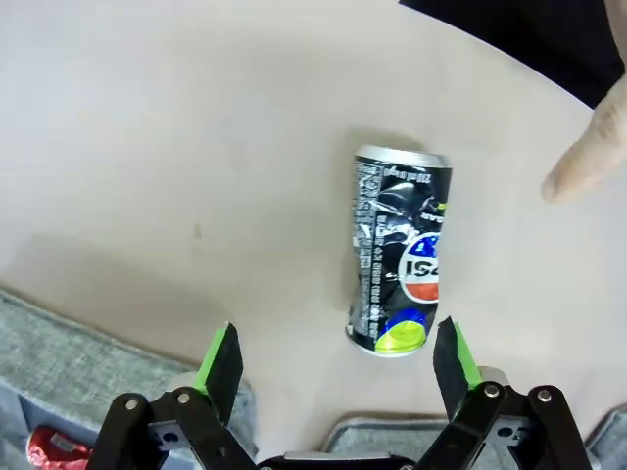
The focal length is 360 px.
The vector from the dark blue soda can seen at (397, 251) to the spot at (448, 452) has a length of 4 inches.
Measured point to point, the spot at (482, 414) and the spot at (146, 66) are 9 inches apart.
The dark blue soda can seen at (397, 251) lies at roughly 7 inches from the camera.
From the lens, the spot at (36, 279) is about 9 inches away.
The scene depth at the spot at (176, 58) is 7 inches.
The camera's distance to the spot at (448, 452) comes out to 3 inches.
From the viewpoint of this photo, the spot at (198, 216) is 8 inches away.
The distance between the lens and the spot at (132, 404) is 3 inches.
